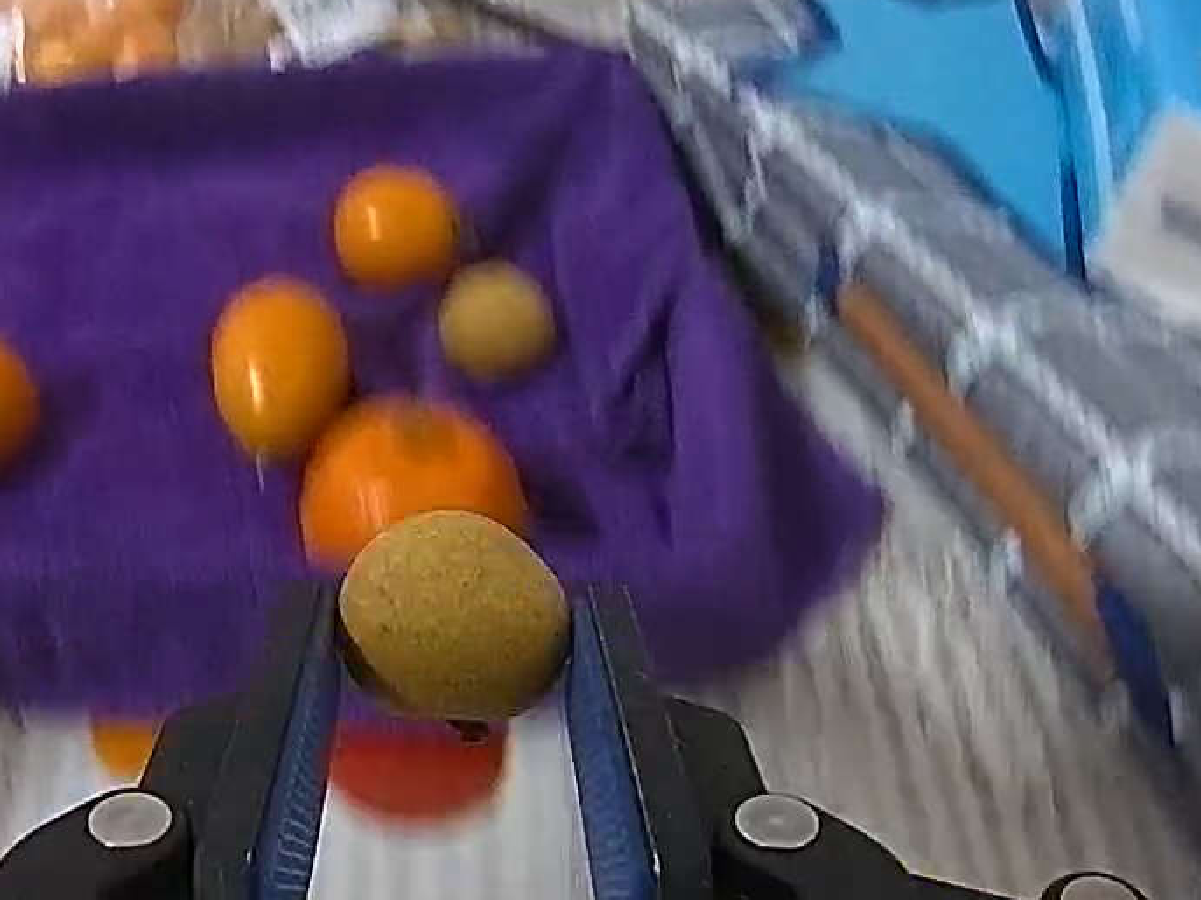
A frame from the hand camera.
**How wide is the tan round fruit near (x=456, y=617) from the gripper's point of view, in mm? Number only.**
24

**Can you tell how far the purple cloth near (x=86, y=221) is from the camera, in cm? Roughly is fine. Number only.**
33

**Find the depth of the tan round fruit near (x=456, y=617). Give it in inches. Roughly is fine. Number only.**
4

